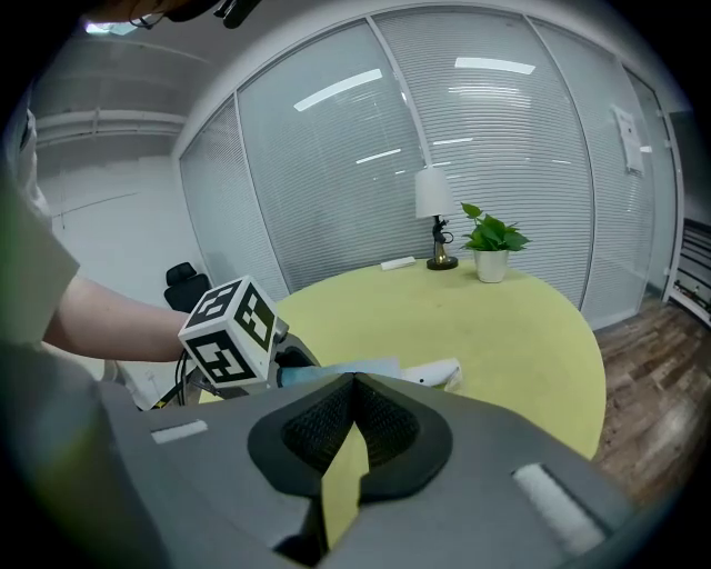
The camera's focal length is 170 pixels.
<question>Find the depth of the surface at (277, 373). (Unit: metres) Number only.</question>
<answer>0.177</answer>
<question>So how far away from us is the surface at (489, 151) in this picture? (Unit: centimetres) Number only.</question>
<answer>55.3</answer>
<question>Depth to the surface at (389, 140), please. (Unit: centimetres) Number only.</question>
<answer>67.9</answer>
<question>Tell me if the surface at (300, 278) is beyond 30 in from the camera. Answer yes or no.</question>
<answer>Yes.</answer>
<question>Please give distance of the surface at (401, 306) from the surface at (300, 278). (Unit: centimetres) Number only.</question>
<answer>89.7</answer>
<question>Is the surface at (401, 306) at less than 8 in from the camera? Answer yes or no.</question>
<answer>No.</answer>
